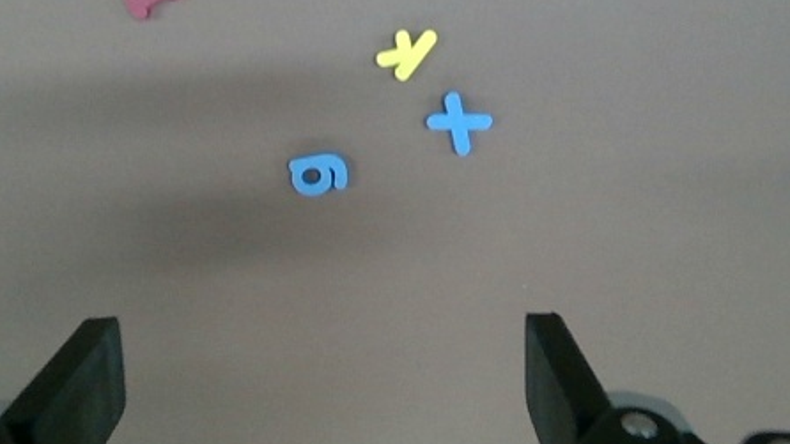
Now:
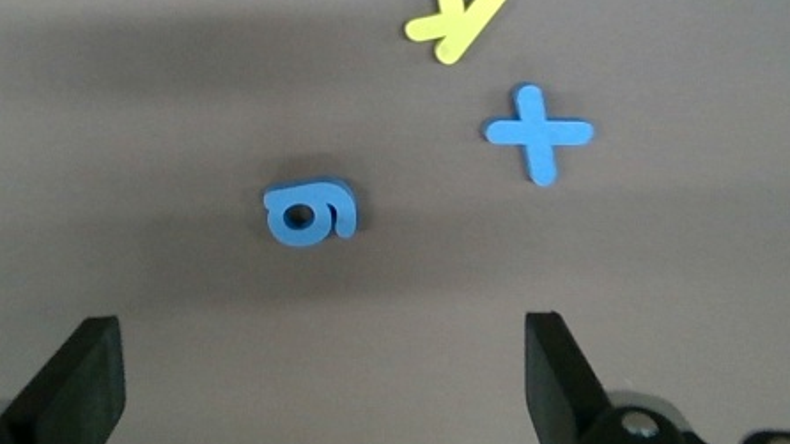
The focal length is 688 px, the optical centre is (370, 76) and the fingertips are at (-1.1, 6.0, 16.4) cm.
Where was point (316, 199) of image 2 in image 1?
[322, 165]
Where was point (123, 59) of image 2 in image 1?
[202, 80]
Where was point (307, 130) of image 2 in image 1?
[315, 124]
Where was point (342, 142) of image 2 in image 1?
[338, 131]
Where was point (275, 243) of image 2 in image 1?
[296, 194]
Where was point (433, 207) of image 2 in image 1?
[394, 171]
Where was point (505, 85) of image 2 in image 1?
[438, 92]
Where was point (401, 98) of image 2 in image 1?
[374, 102]
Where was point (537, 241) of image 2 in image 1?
[461, 192]
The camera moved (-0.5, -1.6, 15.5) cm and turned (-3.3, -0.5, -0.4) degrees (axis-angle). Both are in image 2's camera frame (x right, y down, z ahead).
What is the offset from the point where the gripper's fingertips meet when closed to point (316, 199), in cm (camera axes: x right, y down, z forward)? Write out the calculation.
Match in image 1: (322, 165)
Lens distortion: small
Without the rotation = (322, 165) rotated by (3.3, 0.5, 0.4) degrees = (328, 125)
Shift in y = 125 - 199 = -74 px
Pixels from centre = 125 - 76 = 49 px
Depth = (focal length * move down - pixels from centre * move ahead) / shift = (688 * (-1.6) - 49 * 15.5) / (-74) = (-1100.8 - 759.5) / (-74) = -1860.3 / (-74) = 25.1 cm
Right of the camera = (x - centre x) * depth / focal length = (316 - 370) * 25.1 / 688 = -2.0 cm
Down from the camera = (y - centre y) * depth / focal length = (199 - 76) * 25.1 / 688 = 4.5 cm
From the fingertips = (right, down, depth) - fingertips = (-2.0, 4.5, 25.1) - (-1.1, 6.0, 16.4) = (-0.9, -1.5, 8.7) cm
Between the fingers? no
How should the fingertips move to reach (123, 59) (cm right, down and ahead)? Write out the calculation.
Match in image 1: (202, 80)
Lens distortion: small
Without the rotation = (202, 80) rotated by (3.3, 0.5, 0.4) degrees = (208, 39)
Shift in x = 208 - 123 = 85 px
Pixels from centre = 208 - 370 = -162 px
Depth = (focal length * move right - pixels from centre * move ahead) / shift = (688 * (-0.5) - (-162) * 15.5) / 85 = (-344 - (-2511)) / 85 = 2167 / 85 = 25.5 cm
Right of the camera = (x - centre x) * depth / focal length = (123 - 370) * 25.5 / 688 = -9.2 cm
Down from the camera = (y - centre y) * depth / focal length = (59 - 76) * 25.5 / 688 = -0.6 cm
From the fingertips = (right, down, depth) - fingertips = (-9.2, -0.6, 25.5) - (-1.1, 6.0, 16.4) = (-8.1, -6.6, 9.1) cm
Between the fingers? no
